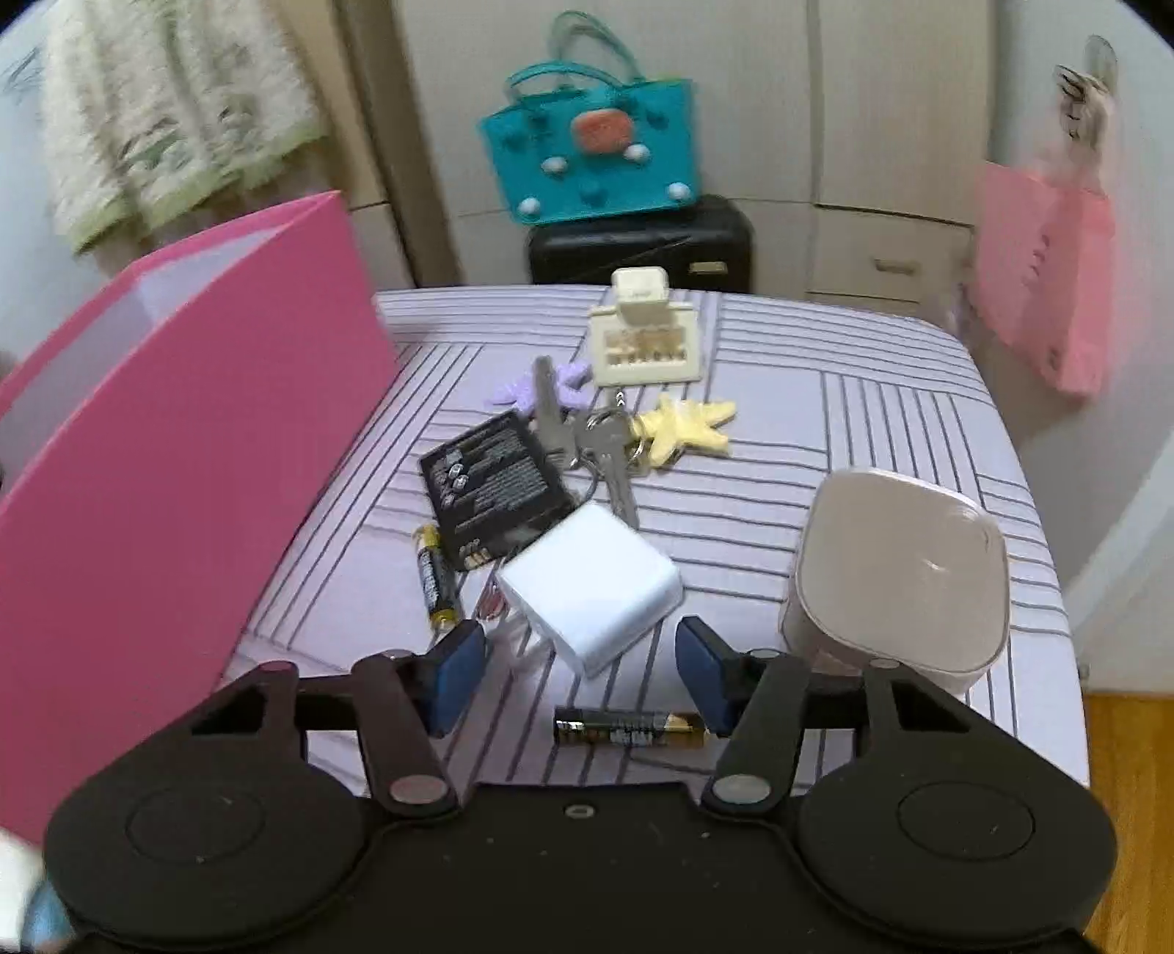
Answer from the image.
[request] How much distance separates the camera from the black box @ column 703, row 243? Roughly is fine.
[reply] 73 centimeters.
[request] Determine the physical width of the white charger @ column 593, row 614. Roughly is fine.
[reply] 4 centimeters.
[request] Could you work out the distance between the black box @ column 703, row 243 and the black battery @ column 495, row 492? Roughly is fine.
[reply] 68 centimeters.
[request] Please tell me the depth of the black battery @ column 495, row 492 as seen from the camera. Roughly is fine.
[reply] 20 centimeters.
